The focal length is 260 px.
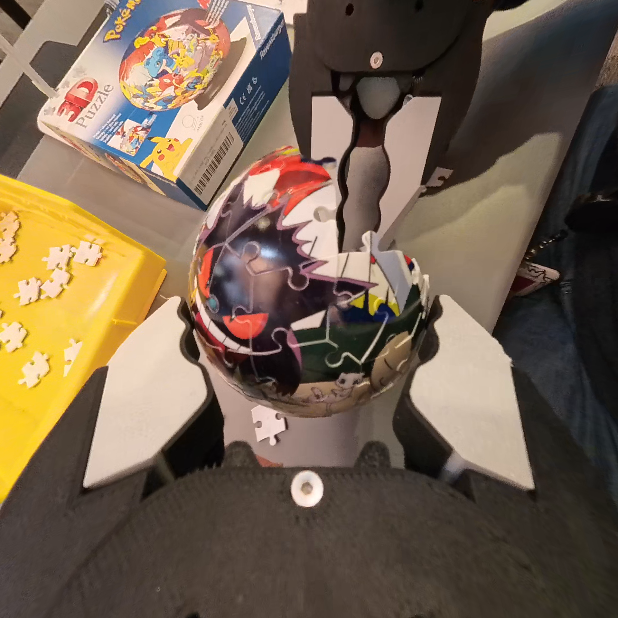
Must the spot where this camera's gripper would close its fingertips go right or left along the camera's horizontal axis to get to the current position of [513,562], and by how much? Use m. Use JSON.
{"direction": "right", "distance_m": 0.032}

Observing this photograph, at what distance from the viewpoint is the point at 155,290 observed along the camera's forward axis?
0.26m

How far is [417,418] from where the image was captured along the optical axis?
65 mm

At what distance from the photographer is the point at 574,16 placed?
234mm

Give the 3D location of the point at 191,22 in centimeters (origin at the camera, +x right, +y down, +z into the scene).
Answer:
(-11.7, -28.5, 25.8)

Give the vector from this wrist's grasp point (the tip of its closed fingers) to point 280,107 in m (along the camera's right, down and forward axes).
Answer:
(-0.031, -0.207, 0.137)

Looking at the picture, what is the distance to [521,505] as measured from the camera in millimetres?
50

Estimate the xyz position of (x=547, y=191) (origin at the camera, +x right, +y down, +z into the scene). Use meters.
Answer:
(0.192, -0.095, 0.209)

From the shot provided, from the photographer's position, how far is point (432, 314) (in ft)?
0.37

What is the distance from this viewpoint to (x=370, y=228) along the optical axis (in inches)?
9.15

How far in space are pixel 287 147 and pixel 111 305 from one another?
19.3 centimetres

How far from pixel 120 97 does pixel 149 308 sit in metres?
0.21

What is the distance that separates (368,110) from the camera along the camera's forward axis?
16.5cm

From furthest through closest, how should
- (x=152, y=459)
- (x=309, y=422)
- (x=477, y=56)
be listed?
(x=309, y=422) → (x=477, y=56) → (x=152, y=459)

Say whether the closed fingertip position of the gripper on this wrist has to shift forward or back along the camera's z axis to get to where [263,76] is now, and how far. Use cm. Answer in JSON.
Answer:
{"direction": "forward", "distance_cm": 11.3}

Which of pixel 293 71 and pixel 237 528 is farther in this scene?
pixel 293 71

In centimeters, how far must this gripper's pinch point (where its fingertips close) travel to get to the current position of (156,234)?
22.4

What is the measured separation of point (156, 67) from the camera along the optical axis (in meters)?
0.26

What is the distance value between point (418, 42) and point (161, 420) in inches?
7.19

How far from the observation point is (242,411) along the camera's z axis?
0.730 feet

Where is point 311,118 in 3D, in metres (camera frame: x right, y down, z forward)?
(0.001, -0.111, 0.151)

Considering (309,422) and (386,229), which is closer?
(386,229)

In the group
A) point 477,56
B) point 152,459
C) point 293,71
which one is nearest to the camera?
point 152,459

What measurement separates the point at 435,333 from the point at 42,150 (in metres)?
0.52

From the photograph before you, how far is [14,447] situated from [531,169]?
0.49 metres

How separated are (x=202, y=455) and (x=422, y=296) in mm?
92

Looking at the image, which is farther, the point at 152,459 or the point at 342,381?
the point at 342,381
